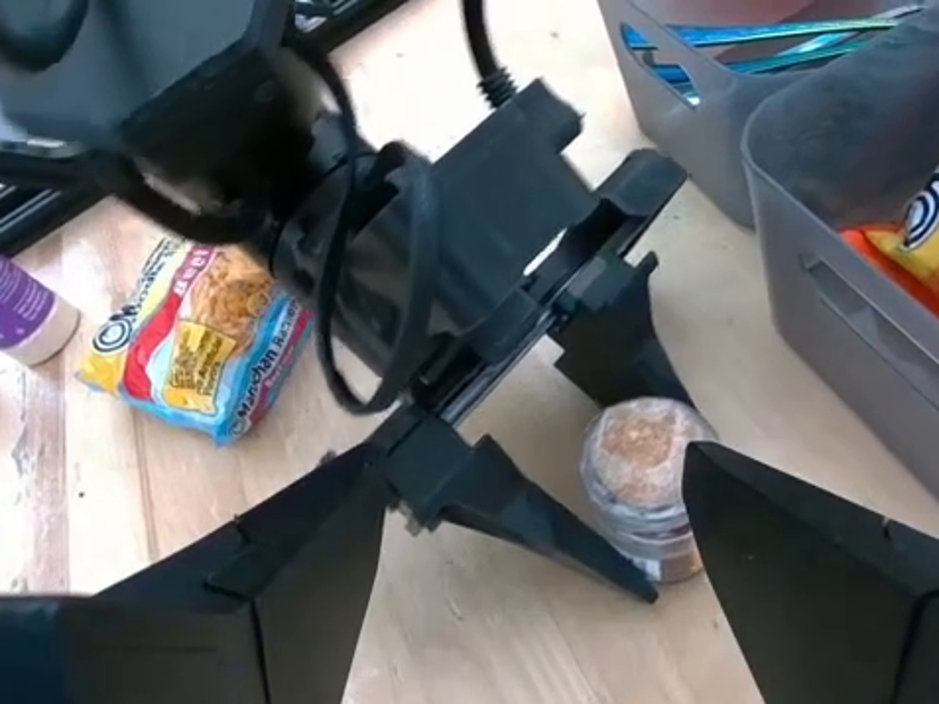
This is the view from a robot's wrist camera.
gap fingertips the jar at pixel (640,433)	7.0 cm
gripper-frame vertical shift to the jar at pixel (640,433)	down: 2.3 cm
